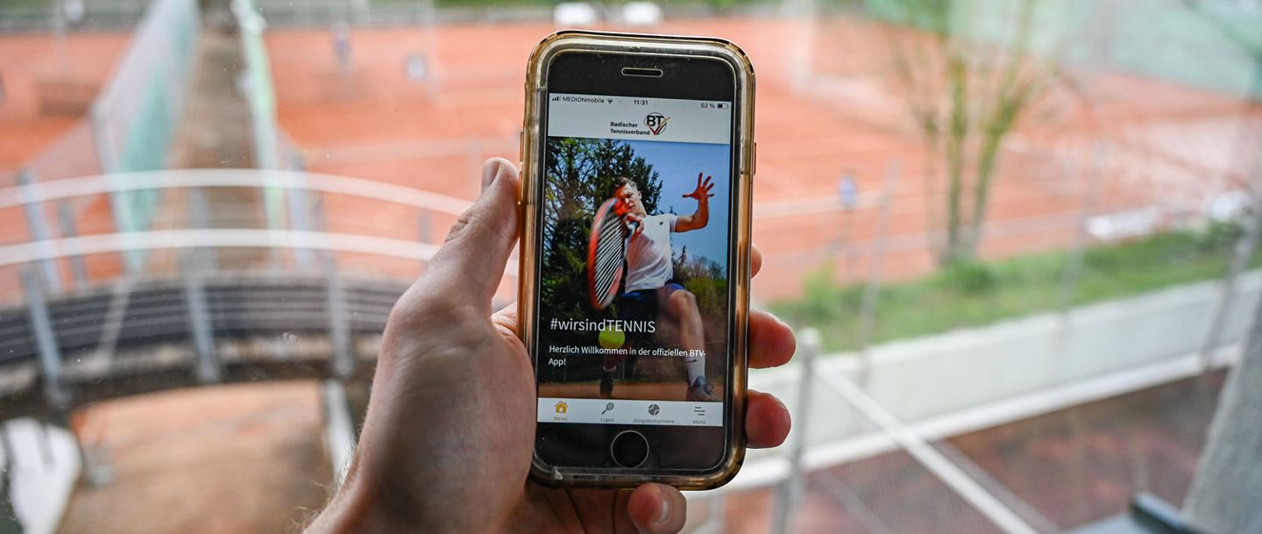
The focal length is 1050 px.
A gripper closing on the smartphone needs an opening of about 7.0 cm.
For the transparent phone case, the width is 7.1 cm.
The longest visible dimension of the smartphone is 13.9 cm.
